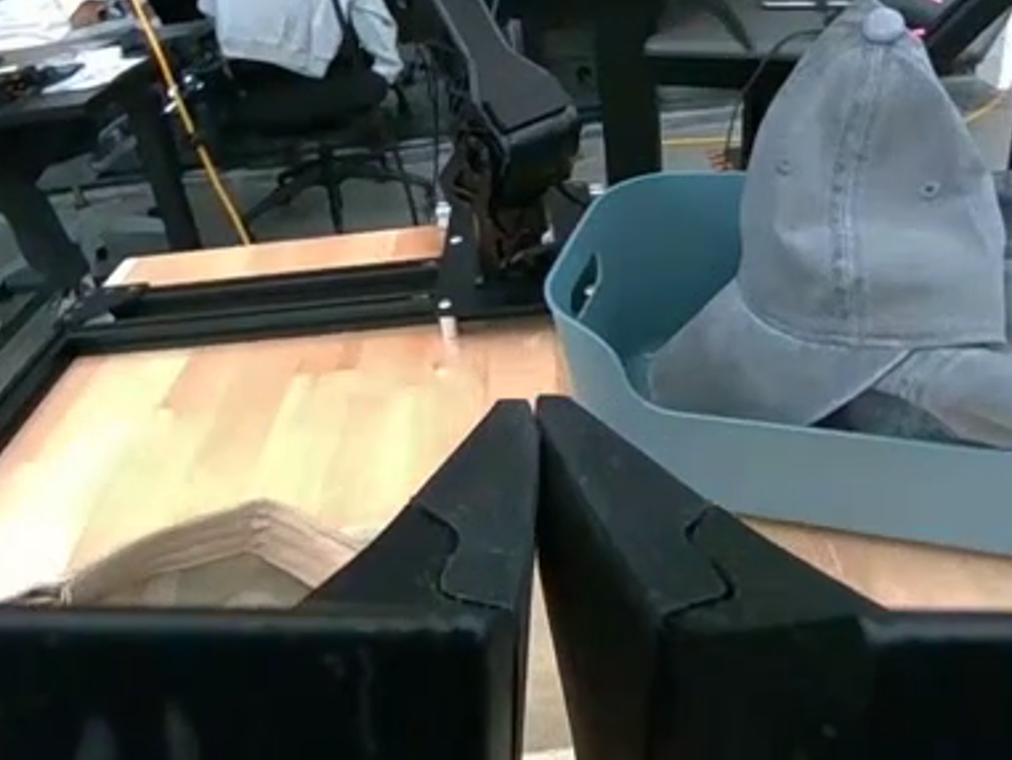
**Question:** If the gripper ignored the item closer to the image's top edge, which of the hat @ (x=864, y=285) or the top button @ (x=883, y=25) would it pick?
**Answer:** the hat

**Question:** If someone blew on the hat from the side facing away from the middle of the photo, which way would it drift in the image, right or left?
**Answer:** left

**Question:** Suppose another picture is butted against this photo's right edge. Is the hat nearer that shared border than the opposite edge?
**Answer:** yes

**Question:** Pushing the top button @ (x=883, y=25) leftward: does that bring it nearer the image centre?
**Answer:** yes

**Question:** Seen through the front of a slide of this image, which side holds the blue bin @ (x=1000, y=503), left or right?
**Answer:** right

